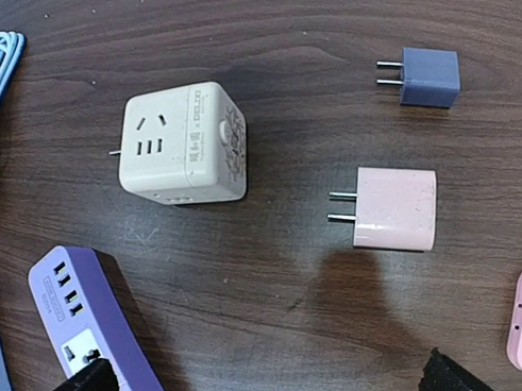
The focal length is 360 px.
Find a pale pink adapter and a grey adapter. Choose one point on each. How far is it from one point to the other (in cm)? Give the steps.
Pale pink adapter: pixel (394, 216), depth: about 17.4 cm
Grey adapter: pixel (427, 80), depth: about 18.2 cm
Difference in the image plane: about 7.9 cm
Depth difference = 18.2 - 17.4 = 0.8 cm
Distance = sqrt(difference in the image plane^2 + depth difference^2) = sqrt(7.9^2 + 0.8^2) = 7.9 cm
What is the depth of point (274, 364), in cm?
19.9
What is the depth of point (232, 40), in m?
0.251
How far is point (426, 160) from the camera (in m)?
0.201
